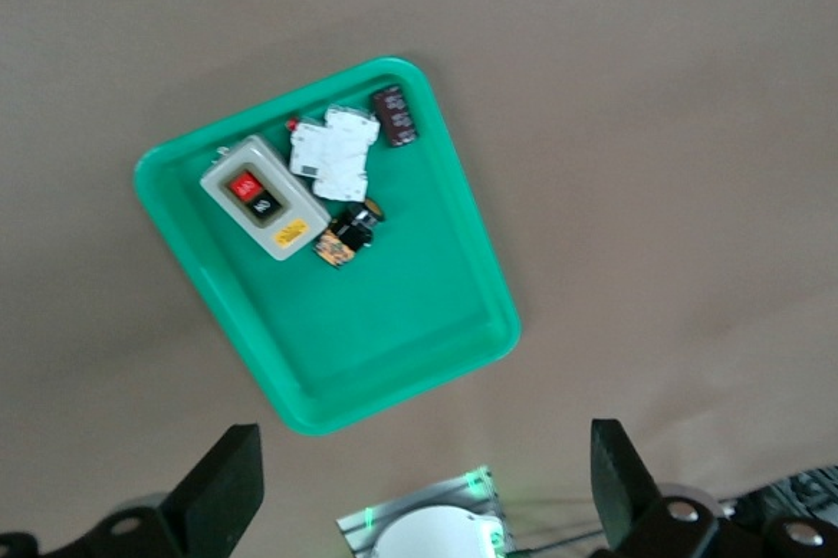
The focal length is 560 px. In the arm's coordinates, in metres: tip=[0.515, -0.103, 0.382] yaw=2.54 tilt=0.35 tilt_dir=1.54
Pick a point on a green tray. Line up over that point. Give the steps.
Green tray: pixel (350, 341)
Going straight down, the gripper lands at: (372, 147)
Offset right in the picture: about -0.039 m
Offset up in the picture: about -0.211 m
Picture right, in the arm's axes = (cos(yaw), sin(yaw)) = (cos(2.54), sin(2.54)) = (-0.824, 0.566)
Picture up, in the arm's axes = (-sin(yaw), cos(yaw)) = (-0.566, -0.824)
Move = offset right * picture right + offset up * picture up = -0.039 * (-0.824, 0.566) + (-0.211) * (-0.566, -0.824) = (0.152, 0.152) m
Goal = tip + move = (0.515, -0.103) + (0.152, 0.152) = (0.667, 0.049) m
Length of the move = sqrt(0.152^2 + 0.152^2) = 0.215 m
Lined up already (within 0.02 m)? 0.215 >= 0.02, so no
